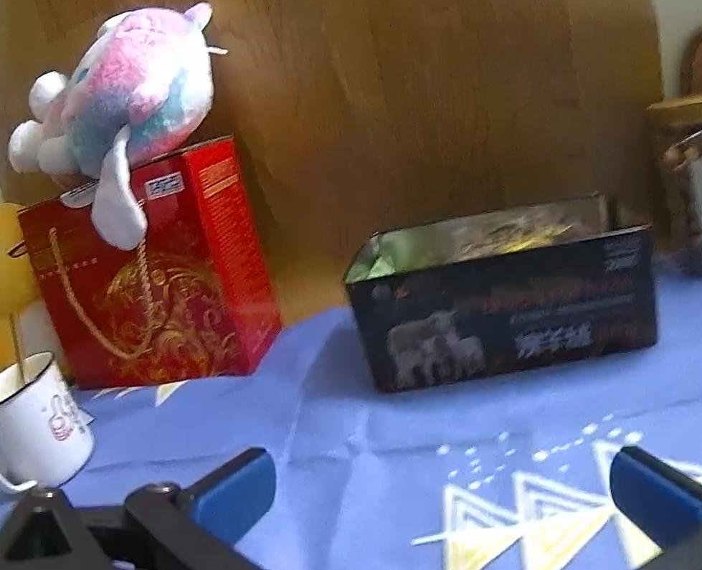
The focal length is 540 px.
please estimate depth for the red gift box at pixel [148, 273]
Give it in cm.
=> 43.4
please estimate depth for the white mug at pixel [34, 416]
Give it in cm.
=> 34.4
please estimate depth for the gold lid at pixel [697, 109]
Give it in cm.
=> 34.6
please estimate depth for the wooden board at pixel [363, 36]
Give it in cm.
=> 44.8
please estimate depth for the open black tin box at pixel [500, 305]
Give it in cm.
=> 32.4
please estimate depth for the plush toy at pixel [120, 101]
Give it in cm.
=> 36.2
